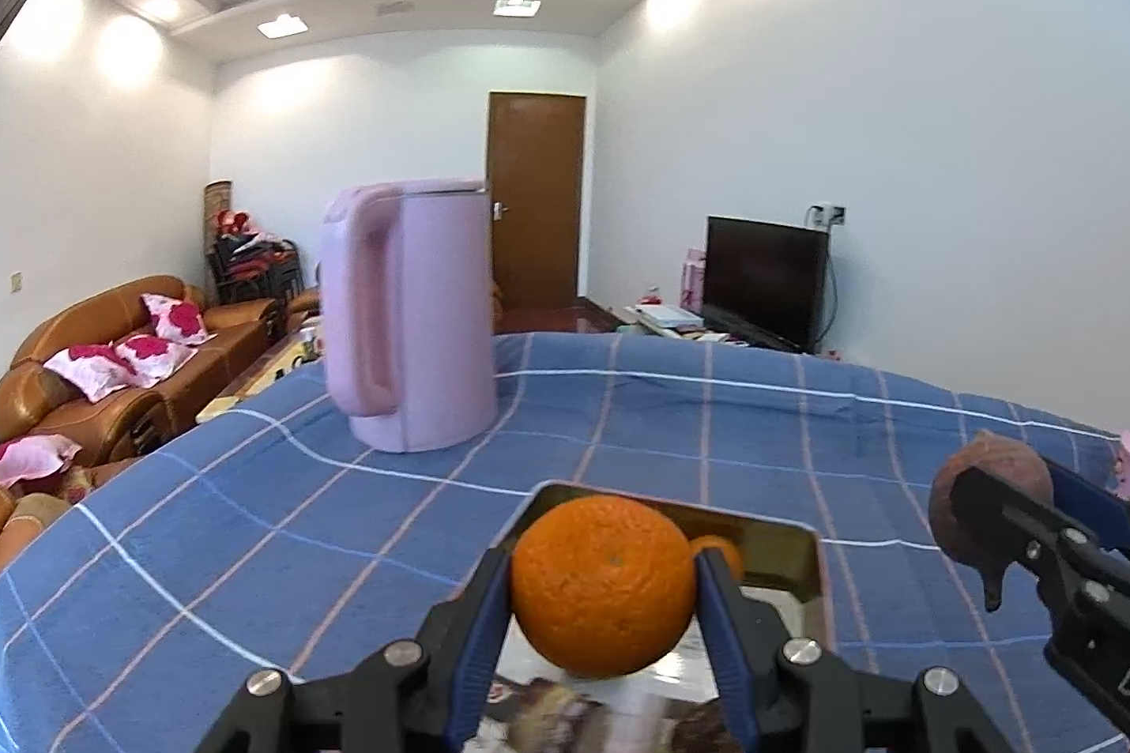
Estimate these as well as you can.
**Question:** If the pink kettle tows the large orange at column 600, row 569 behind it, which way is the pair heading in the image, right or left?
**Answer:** left

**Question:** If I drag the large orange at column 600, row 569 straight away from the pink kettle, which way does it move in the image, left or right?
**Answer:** right

